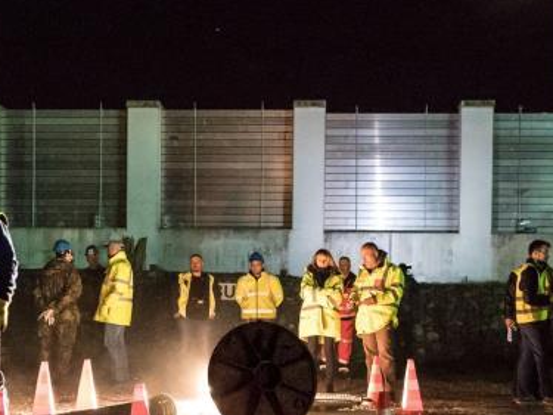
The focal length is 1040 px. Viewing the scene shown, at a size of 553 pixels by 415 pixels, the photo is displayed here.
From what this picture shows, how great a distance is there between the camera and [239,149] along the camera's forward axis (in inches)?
818

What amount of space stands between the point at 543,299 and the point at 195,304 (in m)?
5.15

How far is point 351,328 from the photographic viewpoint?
14886 millimetres

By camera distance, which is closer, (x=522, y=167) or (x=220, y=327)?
(x=220, y=327)

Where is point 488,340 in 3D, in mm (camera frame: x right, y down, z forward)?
(3737, 2345, 18595)

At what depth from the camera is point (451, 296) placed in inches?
732

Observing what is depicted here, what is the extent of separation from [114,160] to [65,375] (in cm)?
733

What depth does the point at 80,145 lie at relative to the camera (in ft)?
68.1

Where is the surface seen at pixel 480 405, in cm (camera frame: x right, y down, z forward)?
(242, 236, 1256)

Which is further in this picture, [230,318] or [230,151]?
[230,151]

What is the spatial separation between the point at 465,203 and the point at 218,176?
4.90 m

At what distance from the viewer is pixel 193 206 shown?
2084 cm

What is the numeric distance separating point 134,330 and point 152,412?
29.9ft

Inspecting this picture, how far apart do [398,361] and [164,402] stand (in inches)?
382

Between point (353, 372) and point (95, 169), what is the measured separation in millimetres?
6848

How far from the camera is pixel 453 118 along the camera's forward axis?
21023 millimetres

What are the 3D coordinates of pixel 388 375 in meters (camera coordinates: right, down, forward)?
(1.32, 1.98, 12.34)

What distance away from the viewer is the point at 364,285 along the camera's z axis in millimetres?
12058

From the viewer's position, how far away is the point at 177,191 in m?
20.8

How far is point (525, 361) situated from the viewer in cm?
1260
